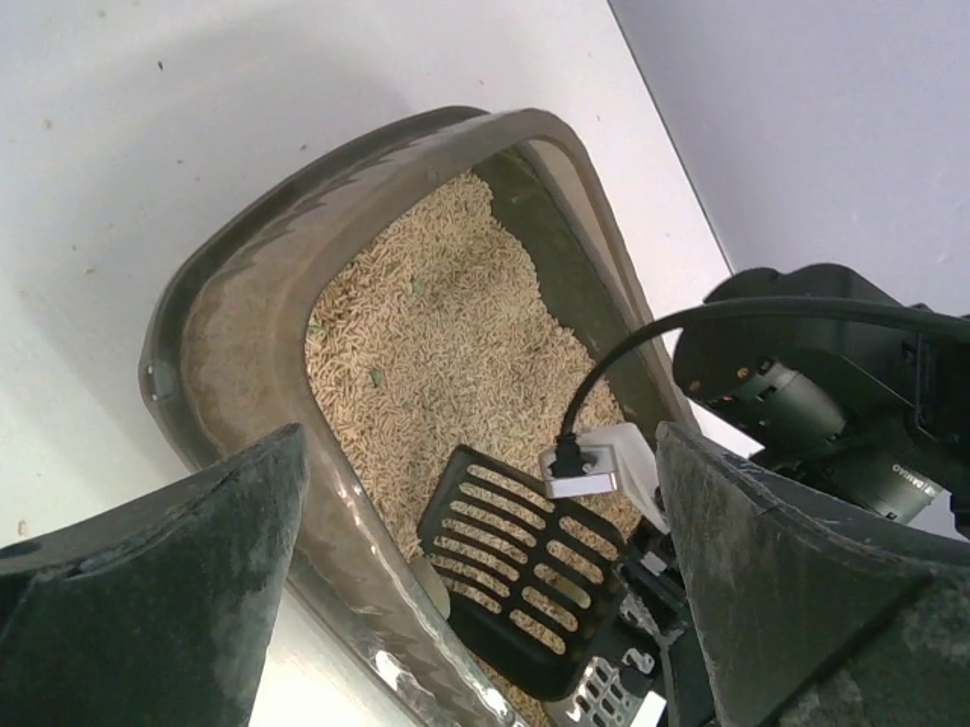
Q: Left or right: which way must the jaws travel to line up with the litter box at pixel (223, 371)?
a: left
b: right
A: a
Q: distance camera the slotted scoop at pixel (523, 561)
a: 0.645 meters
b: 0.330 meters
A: b
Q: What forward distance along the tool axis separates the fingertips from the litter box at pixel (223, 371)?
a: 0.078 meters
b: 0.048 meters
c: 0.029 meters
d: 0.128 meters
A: b
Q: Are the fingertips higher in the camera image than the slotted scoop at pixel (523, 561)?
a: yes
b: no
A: a
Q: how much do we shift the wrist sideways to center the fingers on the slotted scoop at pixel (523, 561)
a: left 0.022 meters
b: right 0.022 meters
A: b
